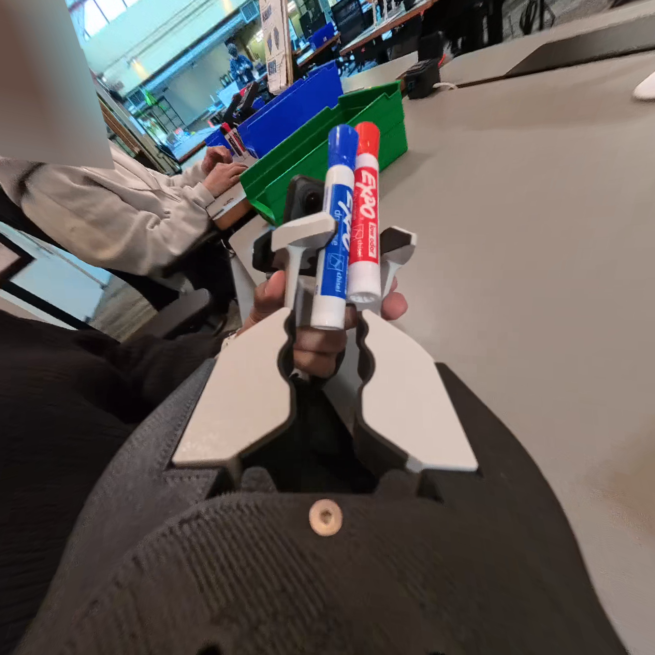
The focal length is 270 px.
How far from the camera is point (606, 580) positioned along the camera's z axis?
0.127 metres

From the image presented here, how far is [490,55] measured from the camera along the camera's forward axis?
60.3 centimetres

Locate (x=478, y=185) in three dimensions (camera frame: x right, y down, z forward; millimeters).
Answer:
(192, -180, 350)

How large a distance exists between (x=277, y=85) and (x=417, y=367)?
4.462ft

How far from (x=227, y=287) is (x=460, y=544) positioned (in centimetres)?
101.5

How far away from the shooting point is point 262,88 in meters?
4.775

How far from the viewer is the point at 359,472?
0.217m

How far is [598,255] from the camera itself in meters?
0.221

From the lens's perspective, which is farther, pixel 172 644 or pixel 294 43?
pixel 294 43

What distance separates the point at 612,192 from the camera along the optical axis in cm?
25.0

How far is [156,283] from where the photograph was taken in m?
0.927

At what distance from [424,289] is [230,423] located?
0.258 meters

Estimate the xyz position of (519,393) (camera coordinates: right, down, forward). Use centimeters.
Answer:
(13.2, 4.6, 18.9)

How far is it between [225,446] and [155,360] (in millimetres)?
300

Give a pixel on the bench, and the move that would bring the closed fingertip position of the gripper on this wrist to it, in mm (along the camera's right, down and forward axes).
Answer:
[531,212], offset (209, -111, 136)

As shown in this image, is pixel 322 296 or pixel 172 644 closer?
pixel 172 644

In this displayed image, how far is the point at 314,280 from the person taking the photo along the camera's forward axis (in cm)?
18.8

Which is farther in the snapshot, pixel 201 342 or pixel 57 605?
pixel 201 342
